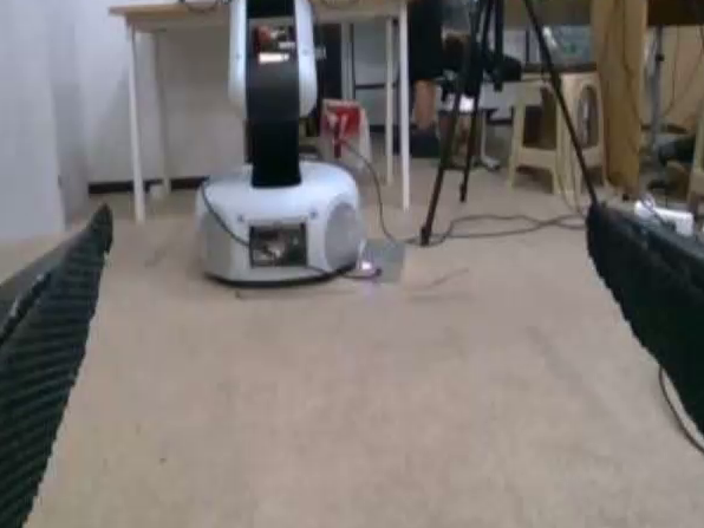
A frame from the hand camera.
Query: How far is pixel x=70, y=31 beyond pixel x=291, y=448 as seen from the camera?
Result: ~1.55 metres
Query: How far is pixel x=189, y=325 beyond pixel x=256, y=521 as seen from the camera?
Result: ~0.63 metres
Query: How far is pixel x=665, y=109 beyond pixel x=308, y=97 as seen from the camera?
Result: ~1.36 metres
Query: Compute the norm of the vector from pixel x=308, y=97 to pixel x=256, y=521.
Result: ~1.05 metres
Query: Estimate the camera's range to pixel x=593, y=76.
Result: ~2.77 metres
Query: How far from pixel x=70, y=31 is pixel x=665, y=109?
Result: ~2.99 metres
